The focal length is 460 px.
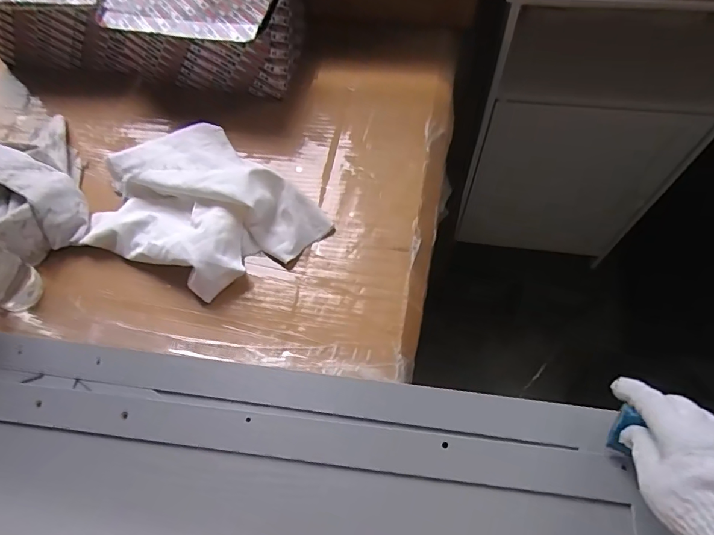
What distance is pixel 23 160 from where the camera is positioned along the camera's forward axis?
603mm

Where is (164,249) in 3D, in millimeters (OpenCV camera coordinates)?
(-225, -19, 534)

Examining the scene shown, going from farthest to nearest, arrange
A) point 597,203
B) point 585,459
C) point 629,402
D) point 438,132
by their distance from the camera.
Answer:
point 597,203 → point 438,132 → point 585,459 → point 629,402

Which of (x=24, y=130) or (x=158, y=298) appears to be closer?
(x=158, y=298)

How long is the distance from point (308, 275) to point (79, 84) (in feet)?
1.765

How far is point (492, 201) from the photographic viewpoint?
4.117ft

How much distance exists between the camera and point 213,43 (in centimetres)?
62.5

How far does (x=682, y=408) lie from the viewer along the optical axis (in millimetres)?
364

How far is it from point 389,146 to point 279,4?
23.5cm

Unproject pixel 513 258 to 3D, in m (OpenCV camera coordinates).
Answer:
(0.441, -0.020, 1.317)

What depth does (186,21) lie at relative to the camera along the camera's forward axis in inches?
24.32

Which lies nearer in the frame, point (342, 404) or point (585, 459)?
point (585, 459)

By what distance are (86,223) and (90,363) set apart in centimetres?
19.3

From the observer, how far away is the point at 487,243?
131.0cm

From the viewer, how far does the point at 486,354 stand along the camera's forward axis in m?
1.362

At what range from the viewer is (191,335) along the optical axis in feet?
1.748

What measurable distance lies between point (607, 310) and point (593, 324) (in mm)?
49

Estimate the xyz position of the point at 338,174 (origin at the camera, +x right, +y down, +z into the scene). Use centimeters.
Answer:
(-2.5, -12.2, 62.9)

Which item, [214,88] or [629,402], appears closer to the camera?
[629,402]

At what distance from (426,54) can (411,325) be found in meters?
0.468

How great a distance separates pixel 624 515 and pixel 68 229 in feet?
2.238

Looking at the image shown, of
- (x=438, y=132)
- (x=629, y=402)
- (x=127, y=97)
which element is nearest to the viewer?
(x=629, y=402)

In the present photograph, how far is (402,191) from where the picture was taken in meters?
0.605
